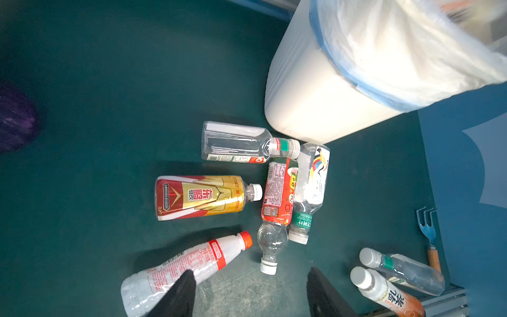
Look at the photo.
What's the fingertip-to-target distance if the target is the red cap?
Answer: 24.6 centimeters.
